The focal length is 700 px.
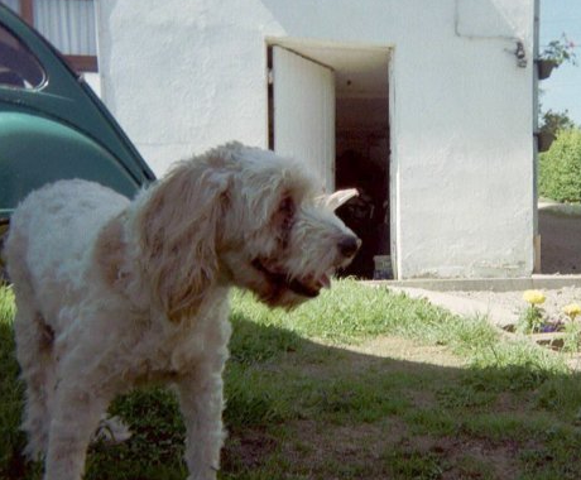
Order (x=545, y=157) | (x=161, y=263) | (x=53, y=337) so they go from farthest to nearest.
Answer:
(x=545, y=157) > (x=53, y=337) > (x=161, y=263)

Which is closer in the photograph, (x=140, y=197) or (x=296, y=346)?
(x=140, y=197)

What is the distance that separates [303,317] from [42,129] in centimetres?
249

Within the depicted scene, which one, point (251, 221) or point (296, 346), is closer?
point (251, 221)

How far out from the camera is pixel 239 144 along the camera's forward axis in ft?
7.93

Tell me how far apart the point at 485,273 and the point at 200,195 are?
764cm

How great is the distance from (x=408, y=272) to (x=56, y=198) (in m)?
6.58

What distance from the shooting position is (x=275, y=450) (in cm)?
331

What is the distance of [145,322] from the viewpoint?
7.54 ft

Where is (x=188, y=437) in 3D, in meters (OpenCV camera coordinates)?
(-0.38, 0.74, 2.60)

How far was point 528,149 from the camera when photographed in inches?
365

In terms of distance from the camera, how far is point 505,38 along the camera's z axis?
911 cm

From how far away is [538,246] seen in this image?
9.58m

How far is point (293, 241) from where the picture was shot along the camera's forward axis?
224cm

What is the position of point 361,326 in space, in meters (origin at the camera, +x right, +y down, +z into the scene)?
(0.59, 0.71, 5.73)

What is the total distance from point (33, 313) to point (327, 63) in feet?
25.5

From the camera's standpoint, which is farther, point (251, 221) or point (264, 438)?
point (264, 438)

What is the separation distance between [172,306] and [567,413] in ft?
8.32

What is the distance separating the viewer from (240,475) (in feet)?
9.34

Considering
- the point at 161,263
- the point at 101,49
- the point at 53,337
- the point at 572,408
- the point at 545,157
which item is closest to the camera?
the point at 161,263

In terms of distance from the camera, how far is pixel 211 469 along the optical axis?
8.29 ft

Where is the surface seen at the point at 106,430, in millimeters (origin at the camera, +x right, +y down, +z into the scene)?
(-820, 848, 3092)

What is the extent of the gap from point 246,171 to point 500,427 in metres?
2.14
